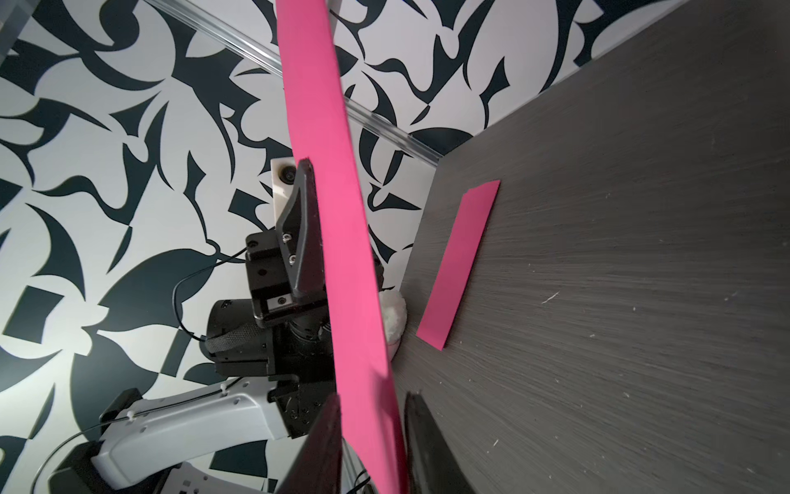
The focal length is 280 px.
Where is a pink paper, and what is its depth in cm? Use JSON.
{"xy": [478, 198], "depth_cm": 54.6}
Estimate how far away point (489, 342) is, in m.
0.396
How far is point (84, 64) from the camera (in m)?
0.564
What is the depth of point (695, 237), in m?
0.230
